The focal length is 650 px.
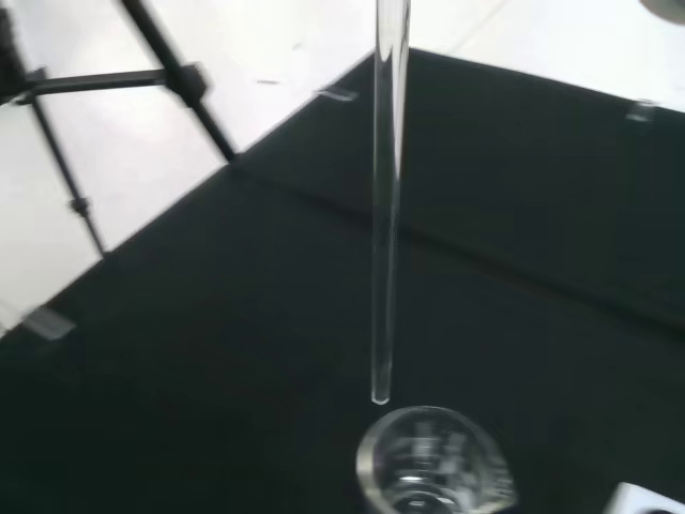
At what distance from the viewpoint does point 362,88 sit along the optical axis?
2.680 feet

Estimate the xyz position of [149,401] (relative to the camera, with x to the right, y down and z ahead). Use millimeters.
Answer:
(-144, 105, 482)

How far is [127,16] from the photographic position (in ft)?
2.062

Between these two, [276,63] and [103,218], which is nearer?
[103,218]

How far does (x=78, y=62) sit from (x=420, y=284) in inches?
93.39

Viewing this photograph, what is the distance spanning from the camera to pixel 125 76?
2.264 feet

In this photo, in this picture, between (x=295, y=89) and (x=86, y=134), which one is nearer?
(x=86, y=134)

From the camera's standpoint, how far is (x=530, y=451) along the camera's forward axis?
443 mm

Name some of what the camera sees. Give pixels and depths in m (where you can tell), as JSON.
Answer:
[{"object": "small clear glass beaker", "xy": [434, 467]}, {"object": "black stand", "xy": [119, 80], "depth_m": 0.688}, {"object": "thin glass rod", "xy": [387, 202]}]

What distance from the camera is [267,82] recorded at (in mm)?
2399

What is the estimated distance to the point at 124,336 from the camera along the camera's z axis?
20.81 inches

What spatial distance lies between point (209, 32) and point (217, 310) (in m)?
2.413

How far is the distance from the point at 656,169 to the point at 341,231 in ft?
1.083

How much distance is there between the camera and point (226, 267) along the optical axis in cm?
58.5

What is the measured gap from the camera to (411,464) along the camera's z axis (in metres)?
0.384

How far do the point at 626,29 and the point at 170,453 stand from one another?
2594 millimetres

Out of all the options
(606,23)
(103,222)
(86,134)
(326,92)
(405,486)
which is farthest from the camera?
(606,23)

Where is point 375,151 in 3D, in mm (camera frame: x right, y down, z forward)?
(31, -113, 694)
